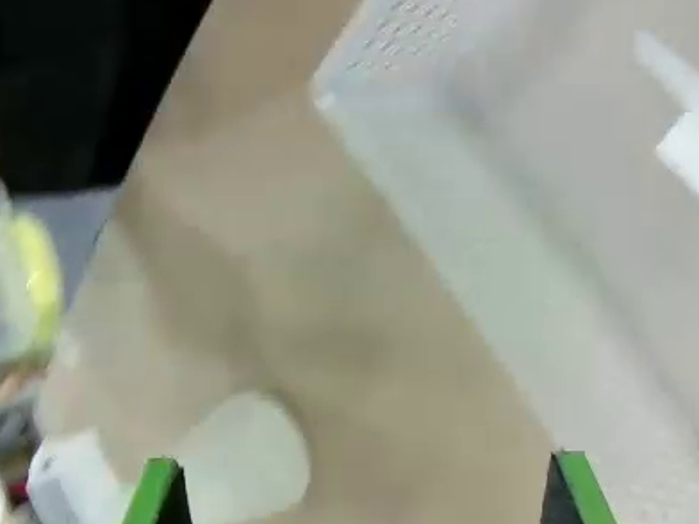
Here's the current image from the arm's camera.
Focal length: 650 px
Estimate the true distance between the surface at (284, 362) and the surface at (118, 325). Answer in a sentence.

The distance from the surface at (284, 362) to the surface at (118, 325) is 0.27 meters.

What's the distance to the surface at (284, 362) from the camera position? Tell me briefly.

The surface at (284, 362) sits 0.49 meters from the camera.

Depth comparison between the surface at (567, 464) and the surface at (685, 34): which is farther? Answer in a sentence.

Of the surface at (567, 464) and the surface at (685, 34), the more remote from the camera is the surface at (685, 34).

